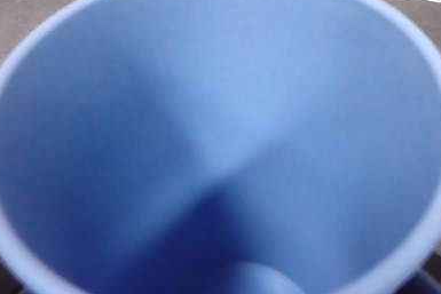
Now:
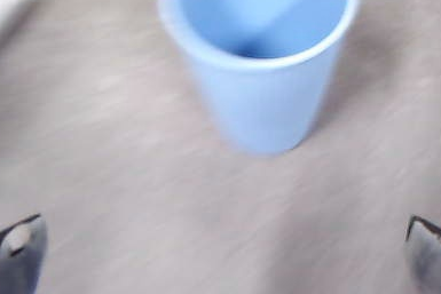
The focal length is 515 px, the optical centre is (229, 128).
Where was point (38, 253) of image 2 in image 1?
on the gripper
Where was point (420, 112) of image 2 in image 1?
out of view
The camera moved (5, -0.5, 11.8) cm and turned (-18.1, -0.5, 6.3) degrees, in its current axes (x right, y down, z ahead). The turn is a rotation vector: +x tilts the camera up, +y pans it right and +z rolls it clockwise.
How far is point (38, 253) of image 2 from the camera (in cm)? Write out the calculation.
In image 1: it moves with the camera, so can't triangulate
Depth by eye ≈ 10.2 cm
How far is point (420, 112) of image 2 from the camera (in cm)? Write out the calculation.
In image 1: out of view, so can't triangulate
Depth by eye ≈ 30.6 cm
